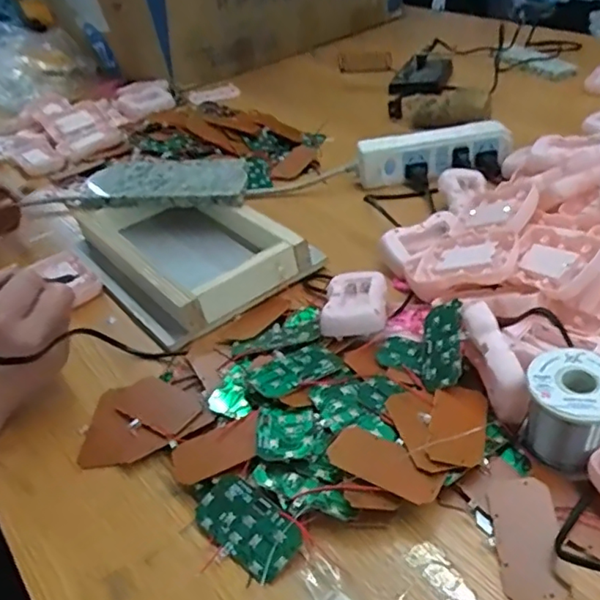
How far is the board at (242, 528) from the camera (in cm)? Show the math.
Endpoints: (209, 488), (286, 565)
Real span ≈ 6.8 cm
Apparent span = √((286 − 209)² + (565 − 488)²) = 109 px
Focal length ≈ 570 px
Distance = focal length × real span / apparent span = 570 × 6.8 / 109 = 35.6 cm
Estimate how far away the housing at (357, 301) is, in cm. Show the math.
Endpoints: (319, 315), (387, 315)
Real span ≈ 5.8 cm
Apparent span = 387 − 319 = 68 px
Distance = focal length × real span / apparent span = 570 × 5.8 / 68 = 48.6 cm
